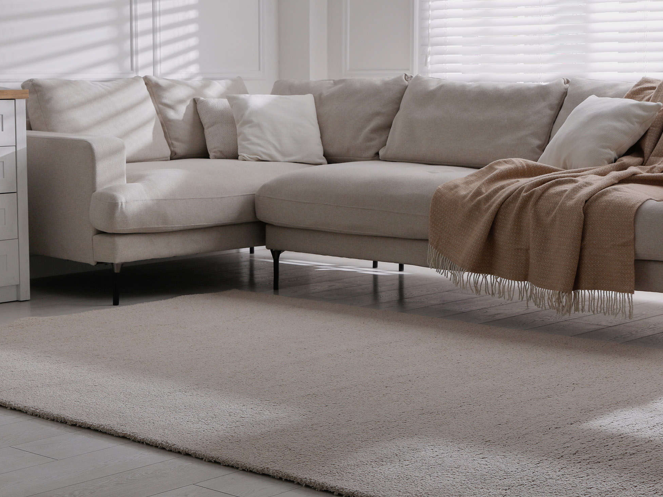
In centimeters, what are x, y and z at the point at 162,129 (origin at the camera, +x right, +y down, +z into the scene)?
(-74, -52, 487)

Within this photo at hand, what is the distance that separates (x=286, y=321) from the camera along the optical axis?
3758mm

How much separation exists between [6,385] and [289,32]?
3.51m

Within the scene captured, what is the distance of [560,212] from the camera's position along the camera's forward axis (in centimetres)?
346

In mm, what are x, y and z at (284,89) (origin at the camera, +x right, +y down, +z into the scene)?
(-220, -749, 5231)

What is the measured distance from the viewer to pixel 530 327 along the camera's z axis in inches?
148

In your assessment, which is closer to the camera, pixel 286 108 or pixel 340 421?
pixel 340 421

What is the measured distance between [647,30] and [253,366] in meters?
2.69

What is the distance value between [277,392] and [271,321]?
37.1 inches

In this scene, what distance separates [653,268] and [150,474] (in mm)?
1792

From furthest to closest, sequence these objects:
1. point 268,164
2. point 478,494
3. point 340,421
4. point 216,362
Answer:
point 268,164 → point 216,362 → point 340,421 → point 478,494

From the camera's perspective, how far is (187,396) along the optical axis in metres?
2.78

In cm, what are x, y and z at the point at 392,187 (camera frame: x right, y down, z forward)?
(21, -22, 400)

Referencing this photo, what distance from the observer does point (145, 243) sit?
4.11 metres

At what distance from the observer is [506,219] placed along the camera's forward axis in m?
3.61

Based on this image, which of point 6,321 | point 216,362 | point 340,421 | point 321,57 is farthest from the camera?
point 321,57

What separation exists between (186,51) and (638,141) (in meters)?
2.38

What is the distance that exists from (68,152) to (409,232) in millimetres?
1295

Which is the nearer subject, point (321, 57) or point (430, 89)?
point (430, 89)

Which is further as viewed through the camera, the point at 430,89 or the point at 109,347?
the point at 430,89

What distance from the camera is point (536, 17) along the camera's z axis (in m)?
5.27

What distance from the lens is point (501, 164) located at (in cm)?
394

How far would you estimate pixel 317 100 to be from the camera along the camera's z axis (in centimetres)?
513
